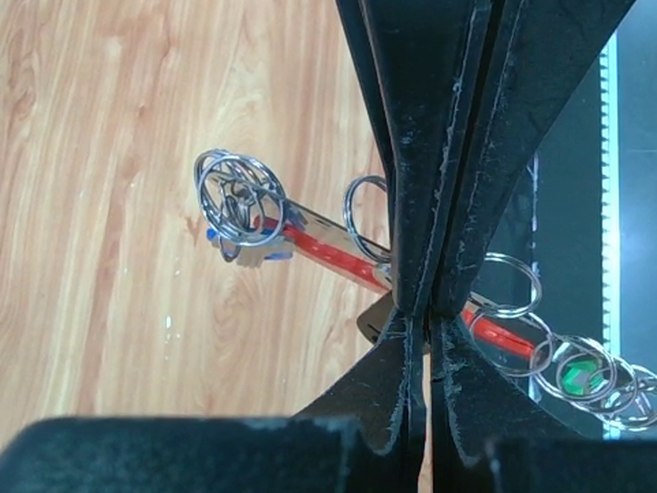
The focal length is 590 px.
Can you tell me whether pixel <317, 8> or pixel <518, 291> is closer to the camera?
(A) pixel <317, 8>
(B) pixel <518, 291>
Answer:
B
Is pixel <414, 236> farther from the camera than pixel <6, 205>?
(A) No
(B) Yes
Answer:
A
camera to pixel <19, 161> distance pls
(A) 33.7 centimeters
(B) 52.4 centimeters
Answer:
B
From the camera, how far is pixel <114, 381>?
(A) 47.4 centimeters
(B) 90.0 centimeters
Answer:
A
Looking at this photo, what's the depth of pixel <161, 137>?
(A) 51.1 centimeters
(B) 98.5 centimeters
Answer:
A
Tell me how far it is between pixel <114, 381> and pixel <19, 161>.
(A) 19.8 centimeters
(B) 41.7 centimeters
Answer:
A
